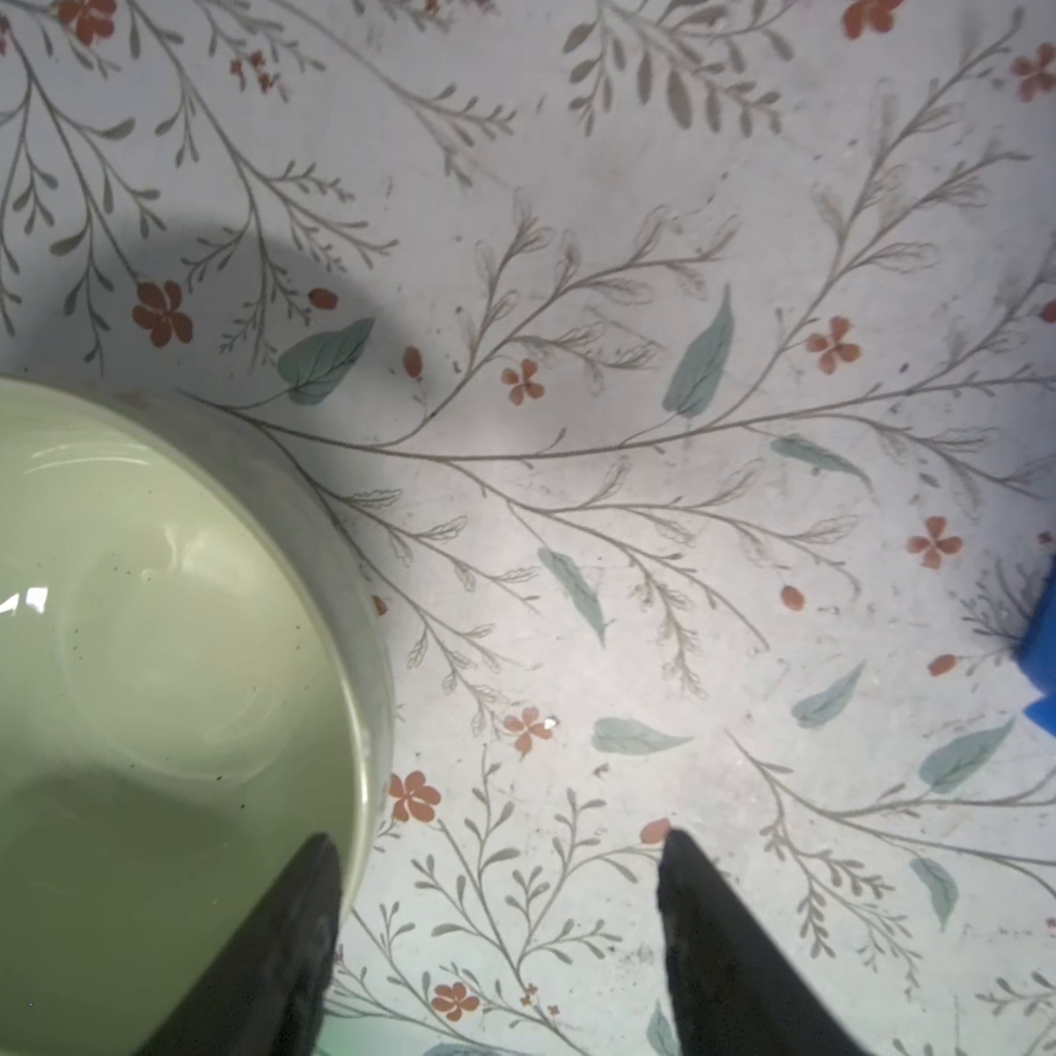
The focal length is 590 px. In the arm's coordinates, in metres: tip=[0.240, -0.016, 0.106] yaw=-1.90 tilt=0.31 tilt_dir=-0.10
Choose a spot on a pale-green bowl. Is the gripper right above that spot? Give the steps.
Pale-green bowl: at (31, 676)
Spot straight below the gripper: (509, 646)
Gap right in the picture ≈ -0.150 m
Gap up in the picture ≈ -0.007 m
Picture right, in the arm's axes = (cos(yaw), sin(yaw)) = (cos(-1.90), sin(-1.90)) = (-0.323, -0.946)
Picture up, in the arm's axes = (-sin(yaw), cos(yaw)) = (0.946, -0.323)
Move = gap right × picture right + gap up × picture up = -0.150 × (-0.323, -0.946) + (-0.007) × (0.946, -0.323) = (0.042, 0.144) m
Target = tip + move = (0.240, -0.016) + (0.042, 0.144) = (0.282, 0.128) m
Length of the move = √(0.042² + 0.144²) = 0.150 m
Lined up (within 0.02 m)? 0.150 ≥ 0.02, so no
